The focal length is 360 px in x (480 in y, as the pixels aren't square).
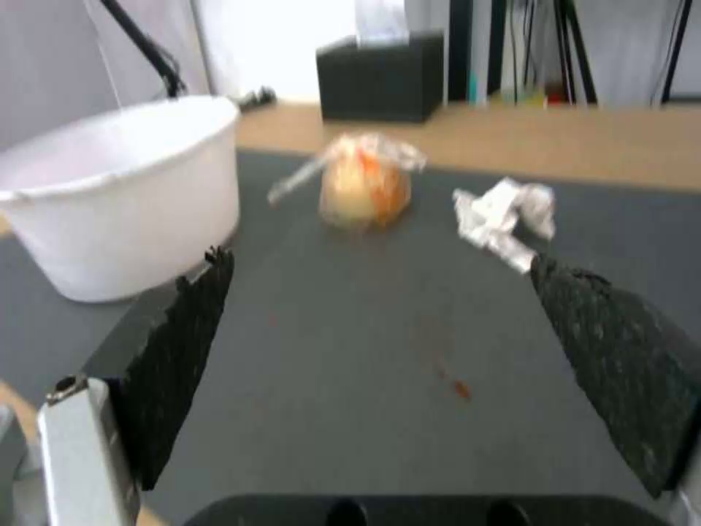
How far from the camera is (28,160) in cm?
35.7

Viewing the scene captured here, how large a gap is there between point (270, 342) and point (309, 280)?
0.063m

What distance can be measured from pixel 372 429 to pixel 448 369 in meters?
0.061

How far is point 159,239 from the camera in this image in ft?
1.000

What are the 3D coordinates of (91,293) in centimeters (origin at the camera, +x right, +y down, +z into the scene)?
(-23.2, 1.8, 31.4)

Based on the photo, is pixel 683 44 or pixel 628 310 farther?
pixel 683 44

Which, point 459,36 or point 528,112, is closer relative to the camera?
point 528,112

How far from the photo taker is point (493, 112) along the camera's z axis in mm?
592

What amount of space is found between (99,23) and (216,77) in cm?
41.0

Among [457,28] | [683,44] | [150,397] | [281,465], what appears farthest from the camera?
[683,44]

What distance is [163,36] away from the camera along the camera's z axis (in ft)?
3.059

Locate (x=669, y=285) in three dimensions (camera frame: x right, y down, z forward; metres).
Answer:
(0.236, 0.010, 0.263)

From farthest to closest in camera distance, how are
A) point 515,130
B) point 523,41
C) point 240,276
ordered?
point 523,41
point 515,130
point 240,276

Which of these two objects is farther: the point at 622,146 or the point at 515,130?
the point at 515,130

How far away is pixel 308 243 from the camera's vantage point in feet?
1.169

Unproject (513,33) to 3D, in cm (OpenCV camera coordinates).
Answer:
(72.2, -78.4, 158.2)

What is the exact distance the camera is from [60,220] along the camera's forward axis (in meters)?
0.269

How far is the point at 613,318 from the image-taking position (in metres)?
0.085

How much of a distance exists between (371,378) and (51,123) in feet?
3.761

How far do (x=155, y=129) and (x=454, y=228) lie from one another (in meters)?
0.372

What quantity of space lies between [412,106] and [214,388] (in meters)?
0.476

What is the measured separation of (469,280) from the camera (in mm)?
291

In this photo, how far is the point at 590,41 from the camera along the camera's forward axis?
7.882 ft
